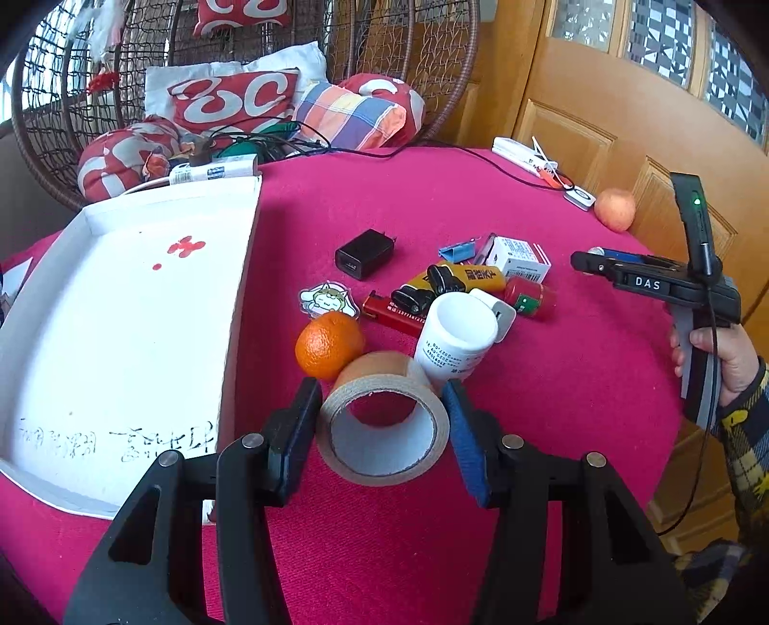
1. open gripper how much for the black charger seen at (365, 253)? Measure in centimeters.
3 cm
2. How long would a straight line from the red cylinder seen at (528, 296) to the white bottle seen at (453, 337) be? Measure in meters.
0.12 m
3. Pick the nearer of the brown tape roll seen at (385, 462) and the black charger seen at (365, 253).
the brown tape roll
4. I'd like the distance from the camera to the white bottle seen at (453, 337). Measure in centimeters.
13 cm
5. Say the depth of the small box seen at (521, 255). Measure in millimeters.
239 mm
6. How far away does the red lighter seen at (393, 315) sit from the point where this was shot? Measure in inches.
8 in
